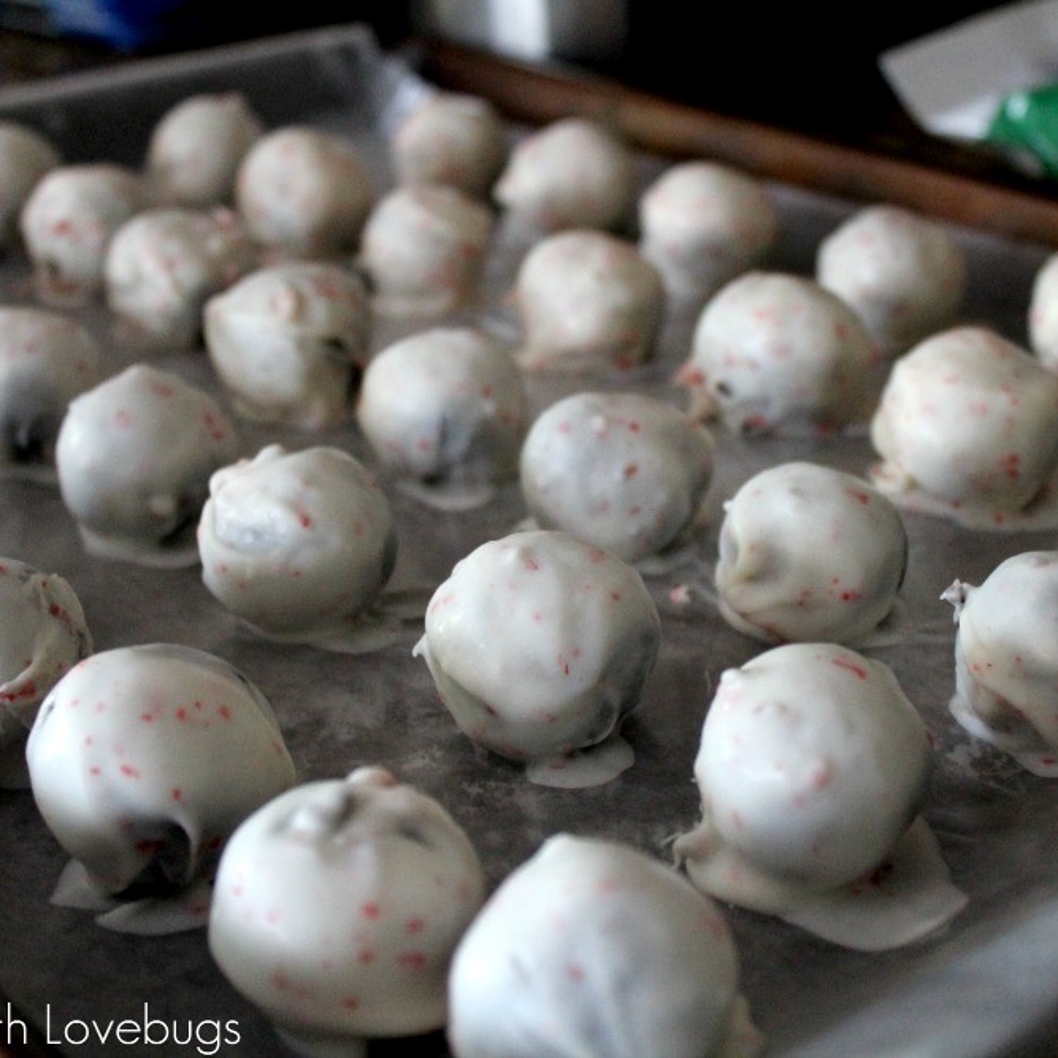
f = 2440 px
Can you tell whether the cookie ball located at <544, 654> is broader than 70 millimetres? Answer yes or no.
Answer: no
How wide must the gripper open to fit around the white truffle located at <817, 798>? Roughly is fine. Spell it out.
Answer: thirty-seven millimetres
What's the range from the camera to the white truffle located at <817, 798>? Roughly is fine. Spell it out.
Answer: three hundred twenty-one millimetres
